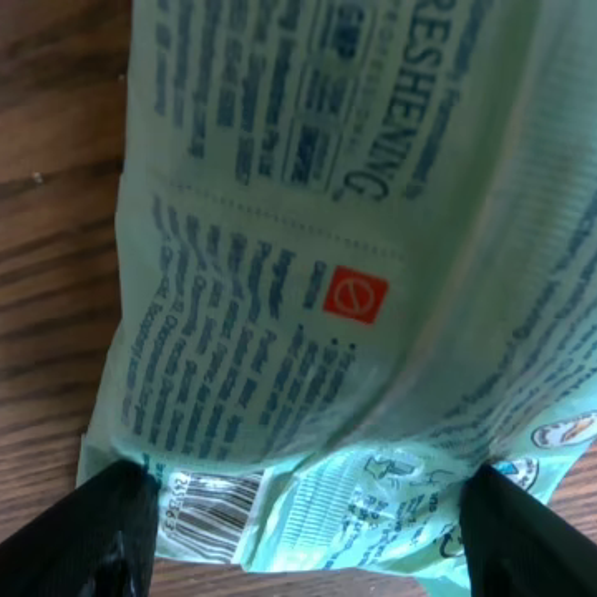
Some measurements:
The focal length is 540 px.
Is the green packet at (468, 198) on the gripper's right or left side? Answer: right
